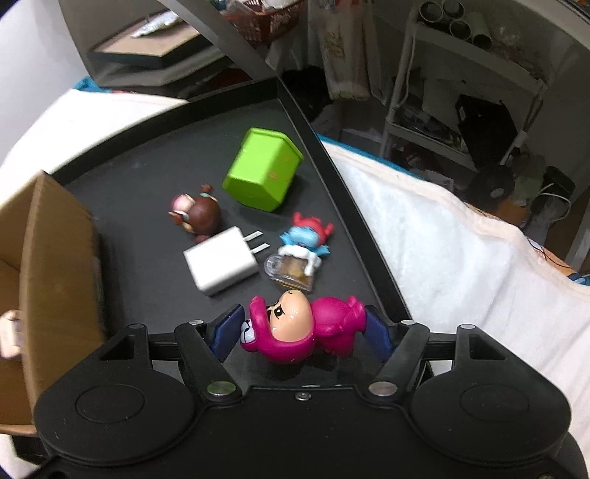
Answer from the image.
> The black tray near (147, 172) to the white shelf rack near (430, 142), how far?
As the crow flies, the black tray near (147, 172) to the white shelf rack near (430, 142) is 52.5 cm.
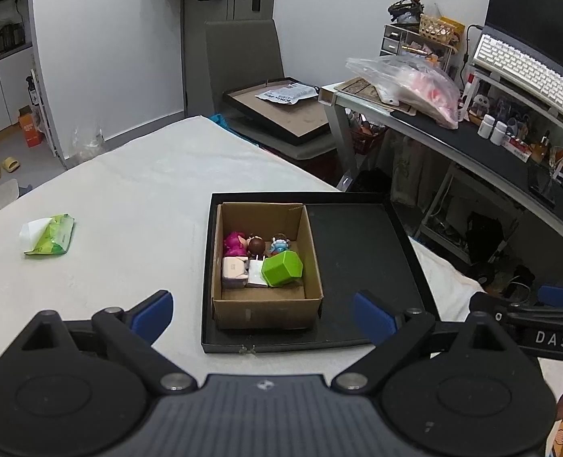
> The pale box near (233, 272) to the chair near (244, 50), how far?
As the crow flies, the pale box near (233, 272) to the chair near (244, 50) is 91.1 cm.
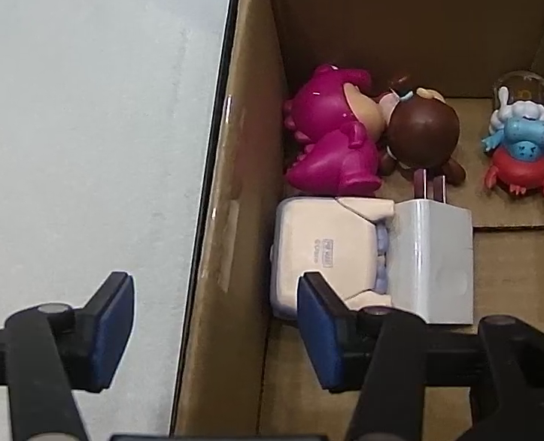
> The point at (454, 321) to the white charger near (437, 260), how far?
As the crow flies, the point at (454, 321) to the white charger near (437, 260) is 2.3 cm.
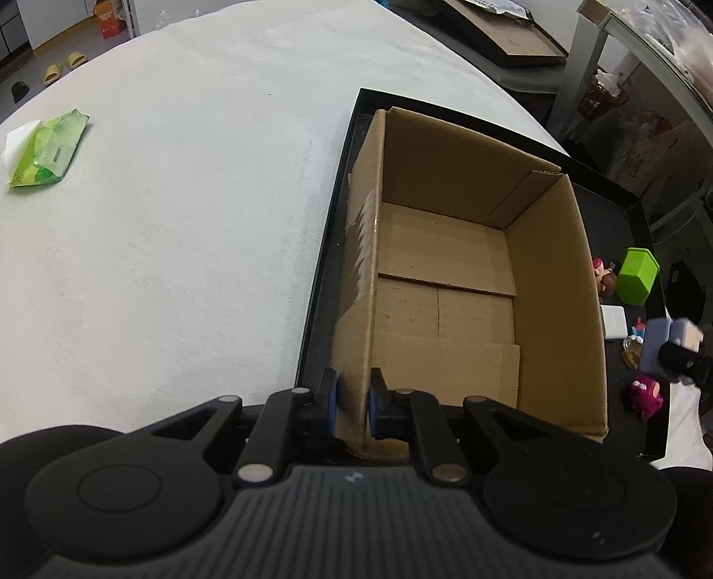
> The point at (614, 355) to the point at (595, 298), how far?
As the crow flies, the point at (614, 355) to the point at (595, 298) is 16.1 cm.
